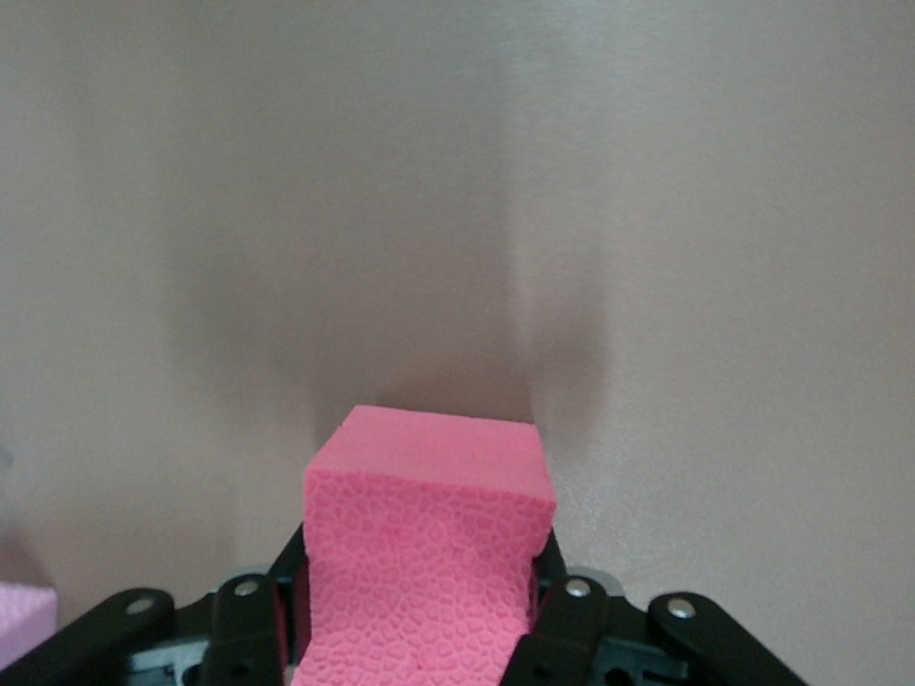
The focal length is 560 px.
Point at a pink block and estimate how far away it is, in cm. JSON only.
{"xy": [431, 508], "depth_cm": 12.5}
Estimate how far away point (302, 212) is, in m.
0.18
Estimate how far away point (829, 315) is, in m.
0.17
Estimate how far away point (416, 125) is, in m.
0.18
